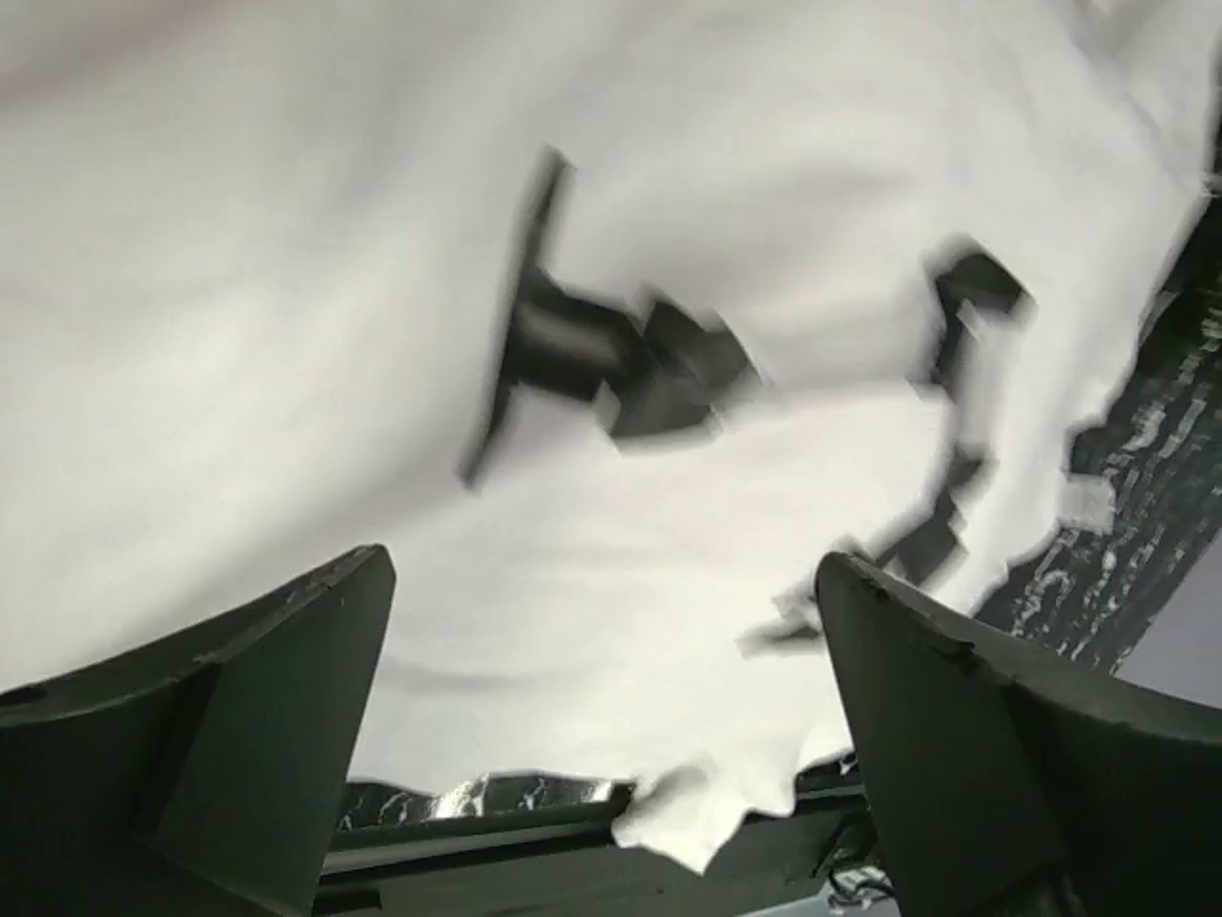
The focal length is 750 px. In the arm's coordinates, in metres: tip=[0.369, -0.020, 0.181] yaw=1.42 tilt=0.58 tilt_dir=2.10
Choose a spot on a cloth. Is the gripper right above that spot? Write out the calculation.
Cloth: pixel (260, 199)
Where the gripper would land: (404, 318)
Error right in the image ~ -0.041 m
Error up in the image ~ 0.046 m
Image right, in the arm's axes = (cos(yaw), sin(yaw)) = (cos(1.42), sin(1.42)) = (0.150, 0.989)
Image up, in the arm's axes = (-sin(yaw), cos(yaw)) = (-0.989, 0.150)
Move = error right * image right + error up * image up = -0.041 * (0.150, 0.989) + 0.046 * (-0.989, 0.150) = (-0.052, -0.034) m
Goal = tip + move = (0.369, -0.020) + (-0.052, -0.034) = (0.317, -0.054) m
Distance to move = sqrt((-0.052)**2 + (-0.034)**2) = 0.062 m
Lined up (within 0.02 m)? 0.062 >= 0.02, so no
